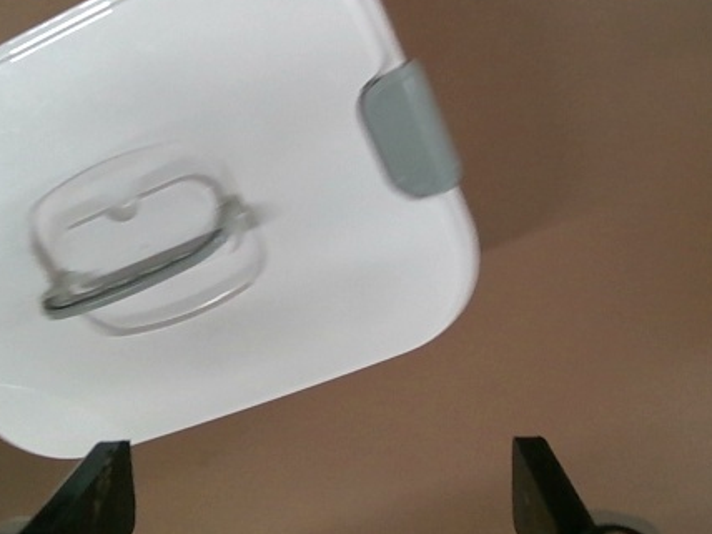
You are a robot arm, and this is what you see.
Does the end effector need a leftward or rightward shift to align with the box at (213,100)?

Confirmed: left.

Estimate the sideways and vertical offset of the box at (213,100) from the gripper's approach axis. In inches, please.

Go 2.5 inches left and 3.9 inches up.

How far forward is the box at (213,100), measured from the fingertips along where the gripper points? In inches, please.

6.7 inches from the fingertips.

